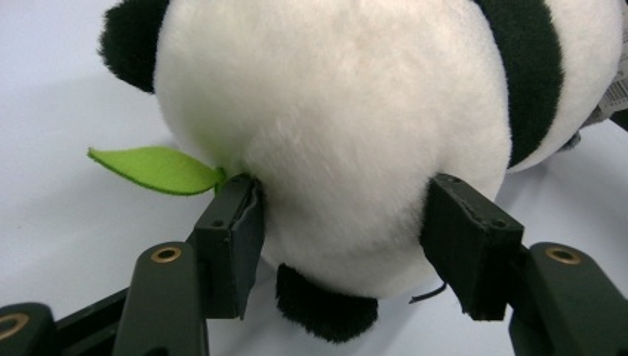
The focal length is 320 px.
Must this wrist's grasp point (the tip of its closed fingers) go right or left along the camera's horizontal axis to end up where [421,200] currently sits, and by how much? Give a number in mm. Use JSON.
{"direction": "right", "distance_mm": 20}

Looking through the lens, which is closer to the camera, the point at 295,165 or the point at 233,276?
the point at 233,276

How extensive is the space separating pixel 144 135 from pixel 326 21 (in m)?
0.115

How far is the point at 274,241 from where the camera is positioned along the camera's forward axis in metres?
0.102

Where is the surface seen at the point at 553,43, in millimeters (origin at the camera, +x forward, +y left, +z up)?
(106, -79, 45)

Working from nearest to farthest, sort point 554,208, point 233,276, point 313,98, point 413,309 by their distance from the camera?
point 233,276 → point 313,98 → point 413,309 → point 554,208

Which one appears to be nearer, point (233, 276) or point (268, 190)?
point (233, 276)

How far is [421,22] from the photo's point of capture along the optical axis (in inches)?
3.59

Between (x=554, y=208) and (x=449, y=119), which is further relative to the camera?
(x=554, y=208)

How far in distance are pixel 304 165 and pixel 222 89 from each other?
0.034 meters

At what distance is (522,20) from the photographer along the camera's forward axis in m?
0.103

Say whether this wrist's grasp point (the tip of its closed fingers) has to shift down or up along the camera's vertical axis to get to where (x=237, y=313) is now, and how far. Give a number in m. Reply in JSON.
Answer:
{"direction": "down", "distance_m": 0.023}

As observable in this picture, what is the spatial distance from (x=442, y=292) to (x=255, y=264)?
0.122 meters

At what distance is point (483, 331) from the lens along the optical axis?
0.540 ft

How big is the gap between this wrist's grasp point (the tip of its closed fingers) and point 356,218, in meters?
0.020

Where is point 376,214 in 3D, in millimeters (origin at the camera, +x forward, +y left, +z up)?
(87, -17, -10)

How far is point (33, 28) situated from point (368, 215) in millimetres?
207

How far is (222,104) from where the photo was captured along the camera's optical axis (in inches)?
3.93

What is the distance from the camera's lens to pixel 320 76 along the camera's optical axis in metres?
0.091

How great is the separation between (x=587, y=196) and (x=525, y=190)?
3.00 inches

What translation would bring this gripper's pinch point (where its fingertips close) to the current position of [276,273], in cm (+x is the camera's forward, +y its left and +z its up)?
(2.8, 2.6, -3.4)

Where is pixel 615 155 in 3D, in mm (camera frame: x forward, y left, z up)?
(340, -321, 25)

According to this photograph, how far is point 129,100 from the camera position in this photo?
0.169 meters

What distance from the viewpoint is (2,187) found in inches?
4.93

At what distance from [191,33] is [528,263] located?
0.346 feet

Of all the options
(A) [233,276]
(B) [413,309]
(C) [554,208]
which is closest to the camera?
(A) [233,276]

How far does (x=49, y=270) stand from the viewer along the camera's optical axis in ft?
0.380
